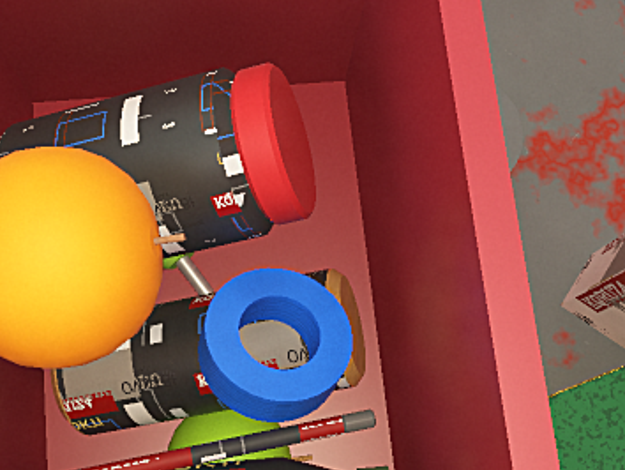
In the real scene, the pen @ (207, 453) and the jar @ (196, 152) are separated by 13 centimeters, point to point.
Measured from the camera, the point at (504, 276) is 28 centimeters away.
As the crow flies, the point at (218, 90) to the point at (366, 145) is 14 centimeters.
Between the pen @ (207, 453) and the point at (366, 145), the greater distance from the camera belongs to the point at (366, 145).
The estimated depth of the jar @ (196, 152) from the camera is 33 centimeters.
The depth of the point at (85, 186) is 29 centimeters.
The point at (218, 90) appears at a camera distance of 34 centimeters.
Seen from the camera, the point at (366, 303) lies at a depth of 49 centimeters.
